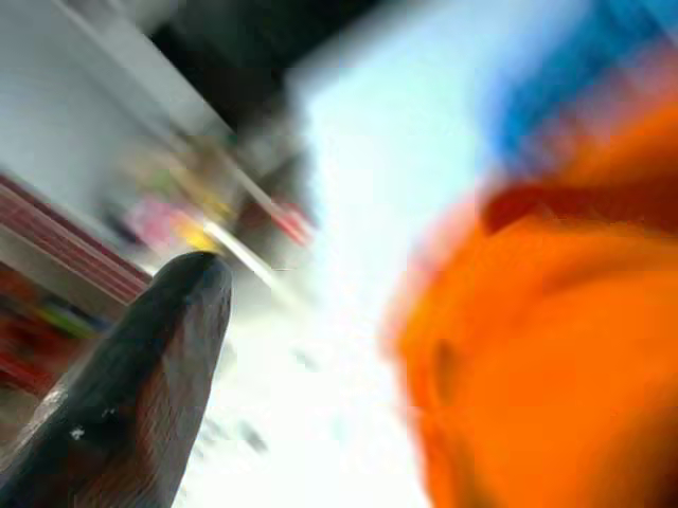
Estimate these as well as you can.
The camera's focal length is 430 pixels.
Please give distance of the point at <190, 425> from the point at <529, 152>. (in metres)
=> 0.221
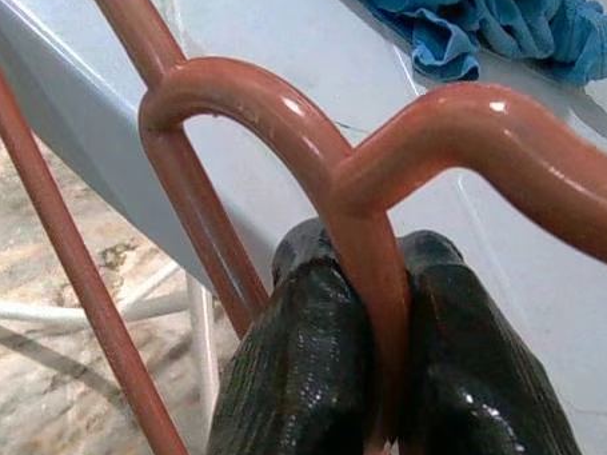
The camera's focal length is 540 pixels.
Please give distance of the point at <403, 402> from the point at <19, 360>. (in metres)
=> 0.861
